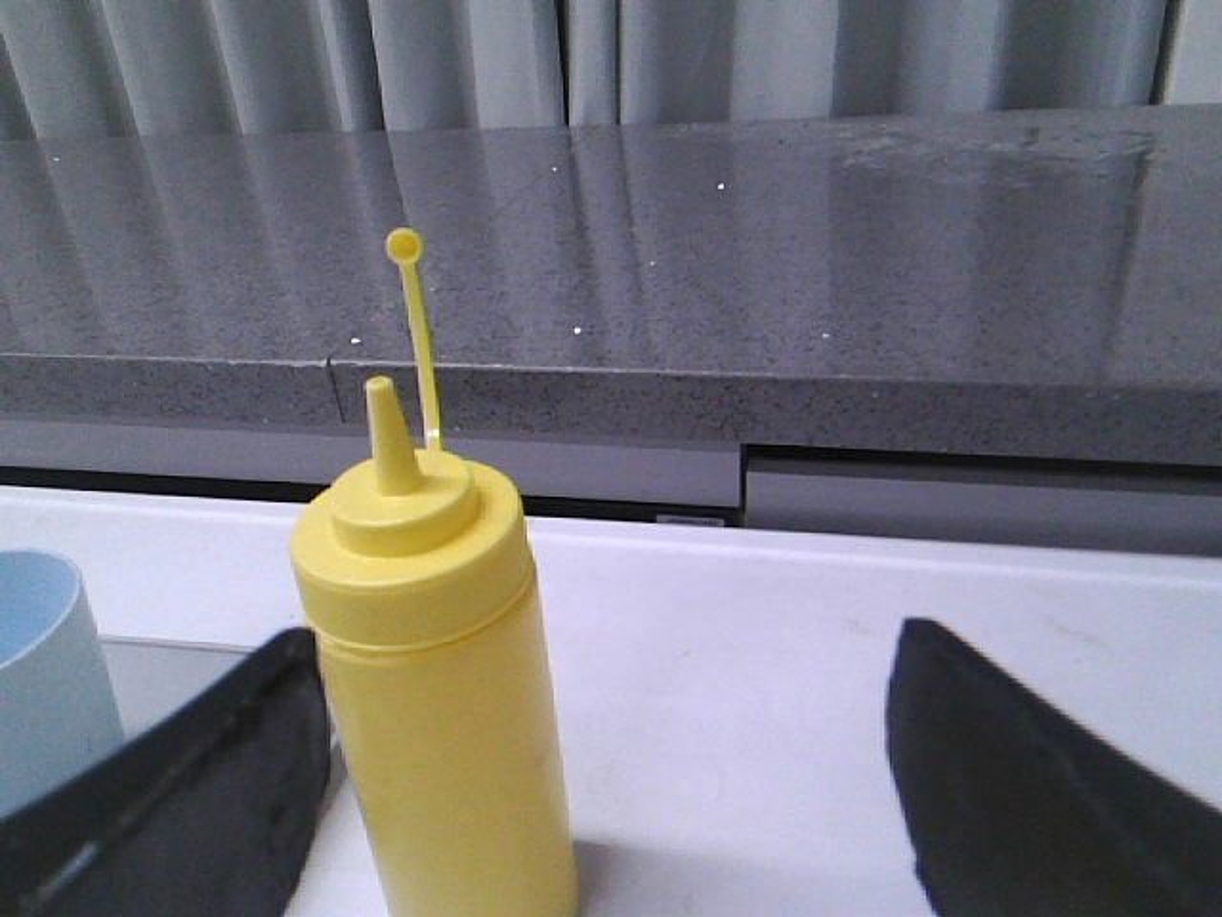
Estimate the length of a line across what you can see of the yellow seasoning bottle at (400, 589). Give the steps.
Physical size ~ 5.8 cm
Edge pixels: (307, 609), (531, 563)
Apparent size = sqrt((531 - 307)**2 + (609 - 563)**2) = 229 px
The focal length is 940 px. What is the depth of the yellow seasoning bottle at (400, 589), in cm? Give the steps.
Distance = focal length * physical size / apparent size = 940 * 5.8 / 229 = 23.8 cm
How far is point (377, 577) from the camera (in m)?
0.225
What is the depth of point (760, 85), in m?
1.007
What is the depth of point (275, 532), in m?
0.538
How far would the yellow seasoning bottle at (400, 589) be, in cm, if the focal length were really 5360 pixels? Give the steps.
Distance = focal length * physical size / apparent size = 5360 * 5.8 / 229 = 135.8 cm
